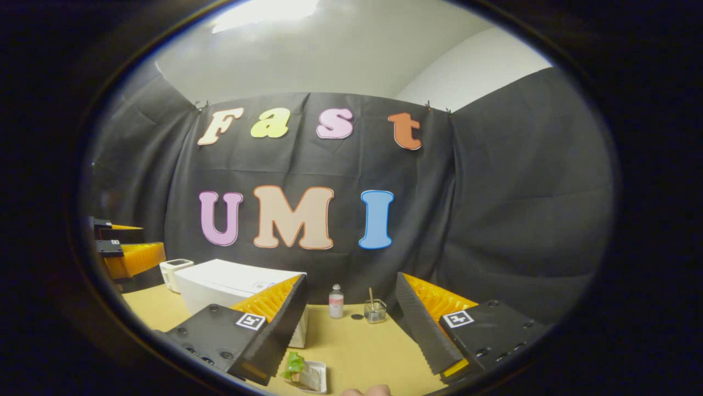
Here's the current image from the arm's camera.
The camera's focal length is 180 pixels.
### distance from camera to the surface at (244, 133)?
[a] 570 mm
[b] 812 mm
b

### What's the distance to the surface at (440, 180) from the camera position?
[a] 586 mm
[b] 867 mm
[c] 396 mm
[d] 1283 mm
b

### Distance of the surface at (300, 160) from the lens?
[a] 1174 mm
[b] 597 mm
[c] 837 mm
c

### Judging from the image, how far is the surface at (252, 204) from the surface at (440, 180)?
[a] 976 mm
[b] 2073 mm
a

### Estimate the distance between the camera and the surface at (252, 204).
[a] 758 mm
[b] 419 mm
a

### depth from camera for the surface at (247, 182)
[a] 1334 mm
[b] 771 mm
b

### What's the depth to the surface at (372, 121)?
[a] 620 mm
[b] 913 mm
b

